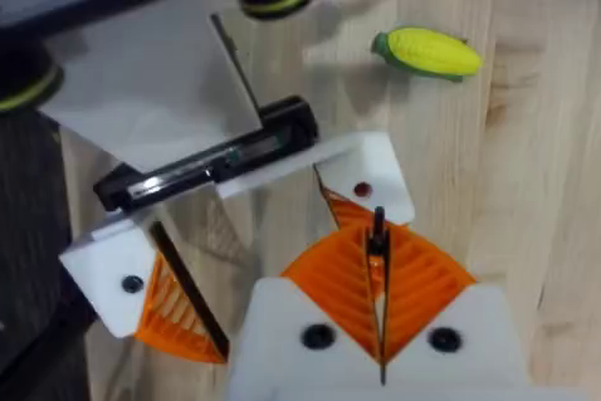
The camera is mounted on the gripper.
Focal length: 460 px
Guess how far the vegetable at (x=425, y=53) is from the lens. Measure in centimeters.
36.2 centimeters
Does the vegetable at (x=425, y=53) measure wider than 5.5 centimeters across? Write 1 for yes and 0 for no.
0
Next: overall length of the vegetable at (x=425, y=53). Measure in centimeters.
9.2 centimeters
